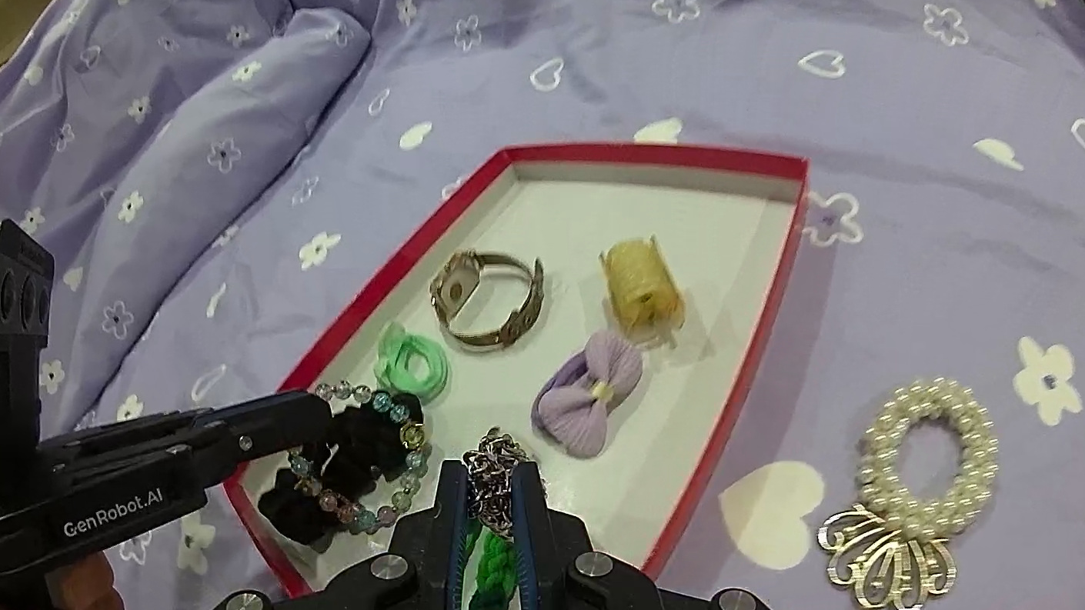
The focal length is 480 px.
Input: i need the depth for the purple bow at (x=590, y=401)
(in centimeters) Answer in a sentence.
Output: The purple bow at (x=590, y=401) appears at a camera distance of 17.7 cm.
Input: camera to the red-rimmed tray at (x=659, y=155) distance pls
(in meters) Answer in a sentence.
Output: The distance from the camera to the red-rimmed tray at (x=659, y=155) is 0.246 m.
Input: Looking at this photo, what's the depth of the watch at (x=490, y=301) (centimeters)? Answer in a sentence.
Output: The watch at (x=490, y=301) appears at a camera distance of 26.0 cm.
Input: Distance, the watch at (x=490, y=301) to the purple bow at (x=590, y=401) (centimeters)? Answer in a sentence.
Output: The segment joining the watch at (x=490, y=301) and the purple bow at (x=590, y=401) has a length of 10.2 cm.
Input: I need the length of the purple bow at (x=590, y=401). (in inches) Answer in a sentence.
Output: In the real world, the longest dimension of the purple bow at (x=590, y=401) is about 2.0 in.
